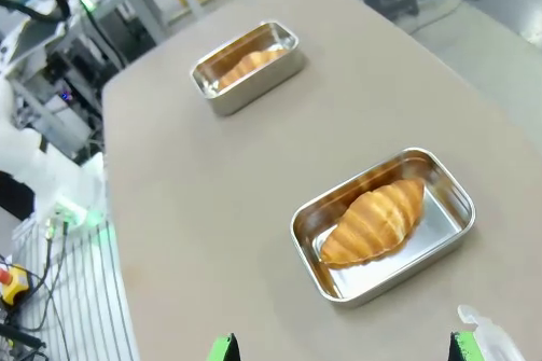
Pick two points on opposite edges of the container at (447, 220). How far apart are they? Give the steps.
Actual span ~ 12.5 cm
Opposite edges: (355, 176), (411, 273)
Span in pixels = sqrt((411 - 355)**2 + (273 - 176)**2) = 112 px
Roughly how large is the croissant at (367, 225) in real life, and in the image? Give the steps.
Actual span ~ 12.8 cm
Opposite edges: (321, 246), (423, 202)
Span in pixels = sqrt((423 - 321)**2 + (246 - 202)**2) = 111 px
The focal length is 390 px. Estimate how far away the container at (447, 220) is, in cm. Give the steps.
Distance = focal length * actual span / span in pixels = 390 * 12.5 / 112 = 43.5 cm
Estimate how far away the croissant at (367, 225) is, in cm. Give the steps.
Distance = focal length * actual span / span in pixels = 390 * 12.8 / 111 = 45.0 cm
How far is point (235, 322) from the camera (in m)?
0.461
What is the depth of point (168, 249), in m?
0.544
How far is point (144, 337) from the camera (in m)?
0.489
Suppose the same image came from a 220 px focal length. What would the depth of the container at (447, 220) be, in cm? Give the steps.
Distance = focal length * actual span / span in pixels = 220 * 12.5 / 112 = 24.6 cm
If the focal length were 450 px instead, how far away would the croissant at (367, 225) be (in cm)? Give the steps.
Distance = focal length * actual span / span in pixels = 450 * 12.8 / 111 = 51.9 cm
